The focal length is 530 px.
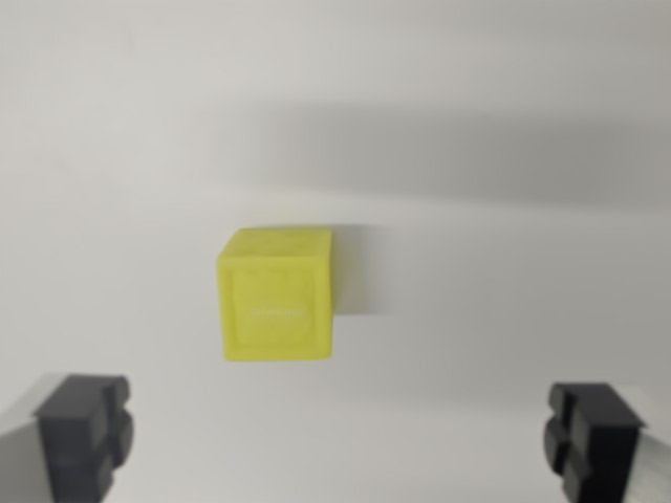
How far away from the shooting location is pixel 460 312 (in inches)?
12.21

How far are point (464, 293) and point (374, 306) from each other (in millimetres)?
53

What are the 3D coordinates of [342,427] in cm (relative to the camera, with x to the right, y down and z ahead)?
(-0.1, 10.8, 33.0)

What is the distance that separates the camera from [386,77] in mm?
278

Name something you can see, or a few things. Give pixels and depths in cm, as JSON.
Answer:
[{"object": "plain white worktop", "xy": [503, 262], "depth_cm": 30.2}, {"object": "yellow cube", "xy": [277, 296], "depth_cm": 25.2}]

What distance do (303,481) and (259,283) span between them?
0.160 metres

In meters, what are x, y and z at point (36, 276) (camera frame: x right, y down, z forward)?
(-0.177, 0.013, 0.309)

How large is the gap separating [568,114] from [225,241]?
19.8 cm

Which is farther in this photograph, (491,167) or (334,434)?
(334,434)

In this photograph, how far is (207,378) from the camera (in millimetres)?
323

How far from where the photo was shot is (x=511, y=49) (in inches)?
10.78

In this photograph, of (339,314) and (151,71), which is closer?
(151,71)

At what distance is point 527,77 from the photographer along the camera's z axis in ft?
0.908

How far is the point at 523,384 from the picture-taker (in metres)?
0.321

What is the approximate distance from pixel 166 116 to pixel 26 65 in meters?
0.076

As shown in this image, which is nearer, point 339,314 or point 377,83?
point 377,83

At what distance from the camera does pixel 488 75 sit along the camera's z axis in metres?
0.277

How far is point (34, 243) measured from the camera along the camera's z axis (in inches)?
11.96
